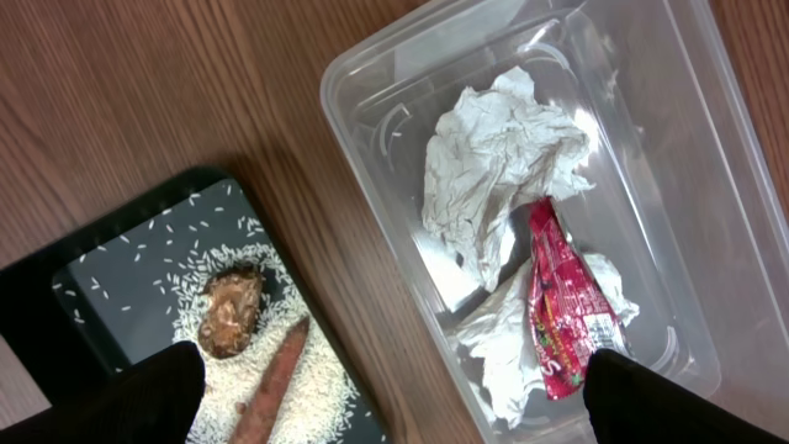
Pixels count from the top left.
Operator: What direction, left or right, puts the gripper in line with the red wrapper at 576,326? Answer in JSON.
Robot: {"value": "right"}
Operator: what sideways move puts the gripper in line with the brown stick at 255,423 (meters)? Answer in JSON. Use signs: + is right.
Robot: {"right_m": -0.101}
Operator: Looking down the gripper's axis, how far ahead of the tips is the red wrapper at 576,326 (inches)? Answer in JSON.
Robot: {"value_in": 5.7}
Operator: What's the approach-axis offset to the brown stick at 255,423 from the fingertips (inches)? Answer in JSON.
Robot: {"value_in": 4.8}
